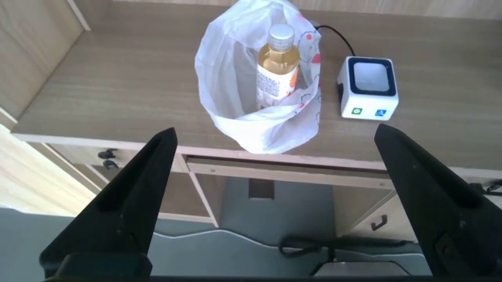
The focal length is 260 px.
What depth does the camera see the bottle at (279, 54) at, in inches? 15.5 inches
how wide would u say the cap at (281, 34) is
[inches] 1.4 inches
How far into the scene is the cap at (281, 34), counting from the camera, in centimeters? 37.6 centimeters
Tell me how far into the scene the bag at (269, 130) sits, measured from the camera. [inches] 17.0 inches
